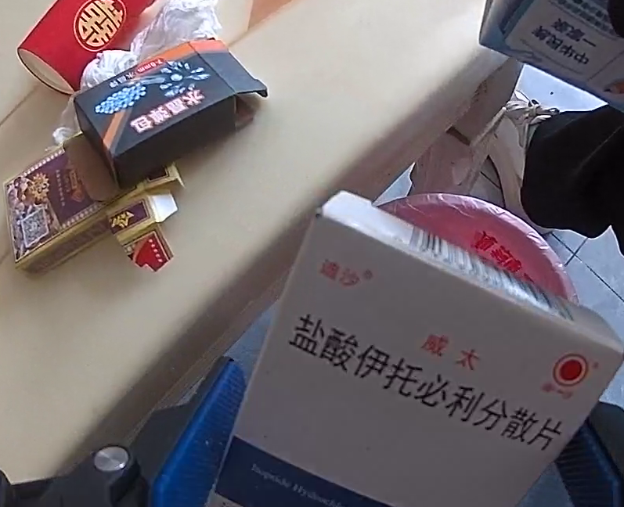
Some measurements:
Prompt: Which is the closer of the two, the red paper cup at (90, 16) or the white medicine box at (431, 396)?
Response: the white medicine box

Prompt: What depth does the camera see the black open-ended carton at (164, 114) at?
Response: about 21.4 cm

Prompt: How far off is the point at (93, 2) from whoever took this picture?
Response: about 24.1 cm

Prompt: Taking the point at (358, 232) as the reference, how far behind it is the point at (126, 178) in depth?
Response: about 13.9 cm

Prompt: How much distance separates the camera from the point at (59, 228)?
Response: about 22.4 cm

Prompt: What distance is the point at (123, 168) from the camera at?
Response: about 20.8 cm

